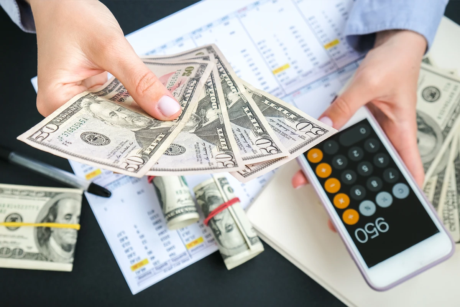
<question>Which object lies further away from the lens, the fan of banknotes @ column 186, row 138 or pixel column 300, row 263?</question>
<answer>pixel column 300, row 263</answer>
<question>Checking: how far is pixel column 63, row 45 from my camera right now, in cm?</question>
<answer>25.2 centimeters</answer>
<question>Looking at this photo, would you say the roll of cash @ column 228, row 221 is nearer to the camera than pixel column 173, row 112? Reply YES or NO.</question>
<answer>NO</answer>
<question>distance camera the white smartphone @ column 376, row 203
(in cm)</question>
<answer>28.8 centimeters</answer>
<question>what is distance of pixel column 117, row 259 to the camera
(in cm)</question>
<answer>30.1 centimeters</answer>
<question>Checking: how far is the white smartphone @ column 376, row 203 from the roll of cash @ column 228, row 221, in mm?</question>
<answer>110 millimeters</answer>
